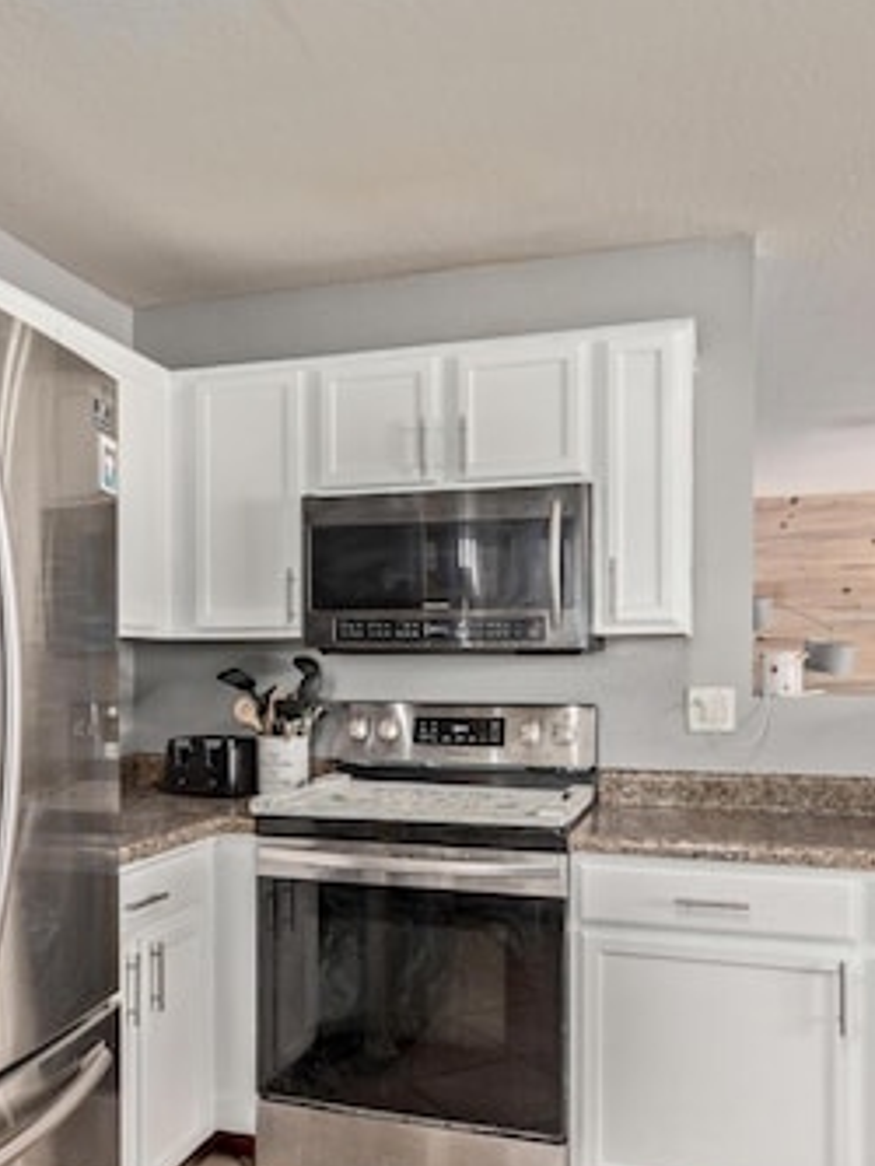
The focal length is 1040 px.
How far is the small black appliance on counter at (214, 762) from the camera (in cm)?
286.7
